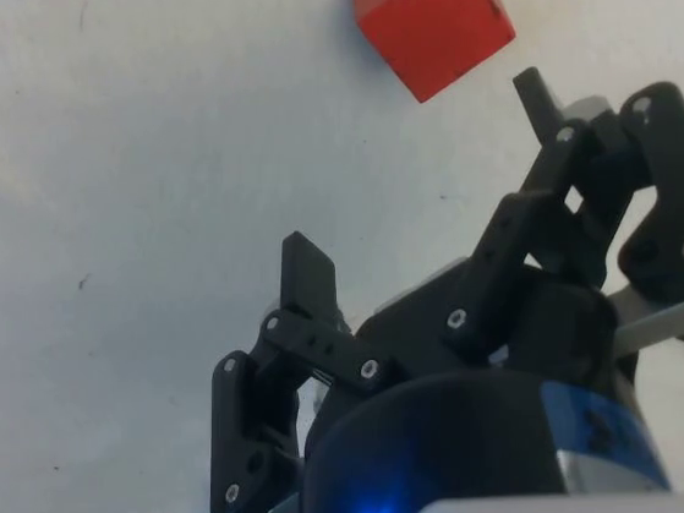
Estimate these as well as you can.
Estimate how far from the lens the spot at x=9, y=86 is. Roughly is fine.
Approx. 371 mm.
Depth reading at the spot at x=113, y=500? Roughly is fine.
Approx. 628 mm.
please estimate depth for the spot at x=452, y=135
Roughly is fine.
Approx. 403 mm.
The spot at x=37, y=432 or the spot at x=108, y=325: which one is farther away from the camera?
The spot at x=37, y=432.
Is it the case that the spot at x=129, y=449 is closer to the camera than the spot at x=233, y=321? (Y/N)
N.
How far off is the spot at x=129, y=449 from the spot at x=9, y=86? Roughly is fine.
Approx. 316 mm.
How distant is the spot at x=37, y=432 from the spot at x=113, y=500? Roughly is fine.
Approx. 105 mm.
